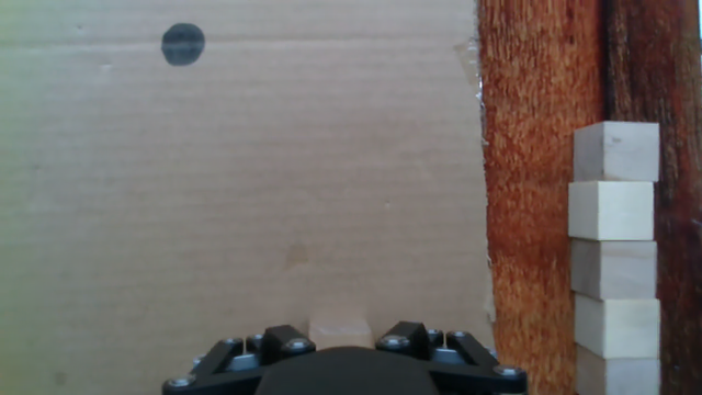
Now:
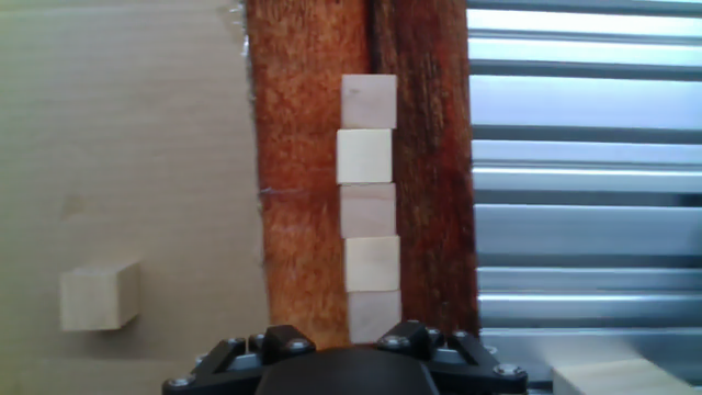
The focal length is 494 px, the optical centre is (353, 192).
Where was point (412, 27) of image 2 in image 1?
[648, 72]
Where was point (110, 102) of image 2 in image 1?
[340, 145]
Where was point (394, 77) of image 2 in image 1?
[657, 125]
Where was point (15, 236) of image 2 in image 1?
[234, 288]
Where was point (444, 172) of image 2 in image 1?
[678, 226]
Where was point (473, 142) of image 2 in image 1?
out of view
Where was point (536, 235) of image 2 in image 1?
out of view
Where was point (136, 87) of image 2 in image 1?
[368, 129]
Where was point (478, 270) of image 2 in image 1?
out of view
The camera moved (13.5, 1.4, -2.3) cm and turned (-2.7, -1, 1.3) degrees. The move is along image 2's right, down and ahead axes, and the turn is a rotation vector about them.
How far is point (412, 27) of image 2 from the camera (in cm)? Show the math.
Same point in image 1: (648, 72)
Lens distortion: small
Without the rotation = (648, 72) rotated by (2.7, 1, -1.3) degrees = (661, 39)
Parallax in x = 661 - 412 = 249 px
Pixels from centre = 661 - 353 = 308 px
Depth = (focal length · move right - pixels from centre · move ahead) / parallax = (494 · 13.5 - 308 · (-2.3)) / 249 = (6669 - (-708.4)) / 249 = 7377.4 / 249 = 29.6 cm
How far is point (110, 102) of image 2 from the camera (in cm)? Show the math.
Same point in image 1: (340, 145)
Lens distortion: small
Without the rotation = (340, 145) rotated by (2.7, 1, -1.3) degrees = (347, 122)
Parallax in x = 347 - 110 = 237 px
Pixels from centre = 347 - 353 = -6 px
Depth = (focal length · move right - pixels from centre · move ahead) / parallax = (494 · 13.5 - (-6) · (-2.3)) / 237 = (6669 - 13.8) / 237 = 6655.2 / 237 = 28.1 cm
